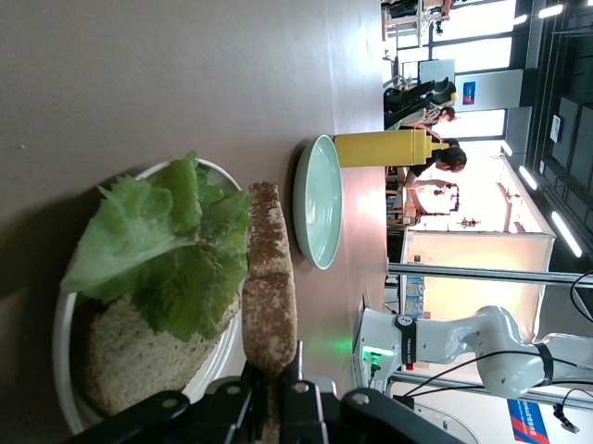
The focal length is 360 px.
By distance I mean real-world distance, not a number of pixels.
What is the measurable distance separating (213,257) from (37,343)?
91 millimetres

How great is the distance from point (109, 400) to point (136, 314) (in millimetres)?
44

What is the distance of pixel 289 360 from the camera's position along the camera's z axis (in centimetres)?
12.9

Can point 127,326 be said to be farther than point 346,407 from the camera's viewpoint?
Yes

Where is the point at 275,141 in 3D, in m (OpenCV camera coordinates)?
(-0.028, -0.100, 0.425)

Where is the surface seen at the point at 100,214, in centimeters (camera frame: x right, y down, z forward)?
(-8.6, -0.5, 15.5)

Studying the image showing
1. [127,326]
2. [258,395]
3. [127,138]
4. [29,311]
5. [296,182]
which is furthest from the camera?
[296,182]

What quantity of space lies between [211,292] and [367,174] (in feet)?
3.042

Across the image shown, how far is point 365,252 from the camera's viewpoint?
1080 mm

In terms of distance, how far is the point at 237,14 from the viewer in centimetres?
33.7

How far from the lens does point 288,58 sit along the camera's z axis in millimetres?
459

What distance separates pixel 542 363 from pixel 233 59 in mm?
911

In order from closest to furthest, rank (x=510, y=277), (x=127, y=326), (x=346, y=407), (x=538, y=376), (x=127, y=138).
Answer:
(x=346, y=407) → (x=127, y=326) → (x=127, y=138) → (x=538, y=376) → (x=510, y=277)

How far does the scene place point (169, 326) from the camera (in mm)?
201

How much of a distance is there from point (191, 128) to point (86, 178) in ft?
0.338

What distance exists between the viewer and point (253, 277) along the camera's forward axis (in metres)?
0.140

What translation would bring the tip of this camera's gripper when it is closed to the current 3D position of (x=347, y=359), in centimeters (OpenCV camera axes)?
(12.7, 26.1, 70.2)

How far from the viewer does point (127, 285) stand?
183mm

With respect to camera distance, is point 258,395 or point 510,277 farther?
point 510,277

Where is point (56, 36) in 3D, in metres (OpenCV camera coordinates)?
(-0.118, -0.092, 0.173)

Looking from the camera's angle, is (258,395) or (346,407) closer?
(346,407)

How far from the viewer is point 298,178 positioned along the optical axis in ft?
1.519

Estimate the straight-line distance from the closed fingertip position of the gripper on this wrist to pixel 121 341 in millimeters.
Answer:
88

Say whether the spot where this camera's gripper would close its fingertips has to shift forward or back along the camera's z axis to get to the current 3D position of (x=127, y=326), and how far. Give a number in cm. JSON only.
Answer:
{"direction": "forward", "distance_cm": 3.0}

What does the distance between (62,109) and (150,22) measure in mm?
95

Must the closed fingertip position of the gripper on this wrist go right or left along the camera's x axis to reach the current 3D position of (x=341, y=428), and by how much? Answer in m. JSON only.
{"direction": "right", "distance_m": 0.023}

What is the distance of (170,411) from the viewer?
0.106 metres
